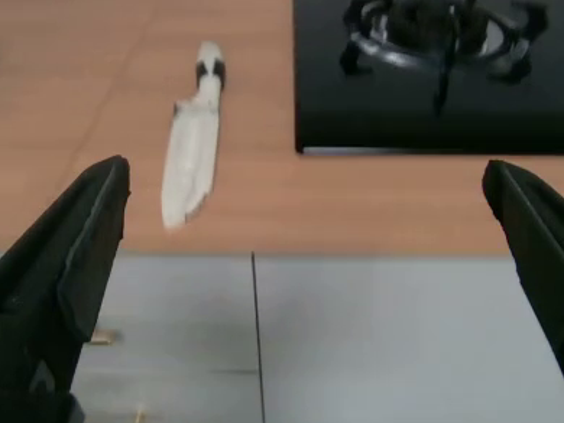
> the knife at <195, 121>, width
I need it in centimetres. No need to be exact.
4 centimetres
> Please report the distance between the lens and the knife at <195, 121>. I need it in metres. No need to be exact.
0.39 metres
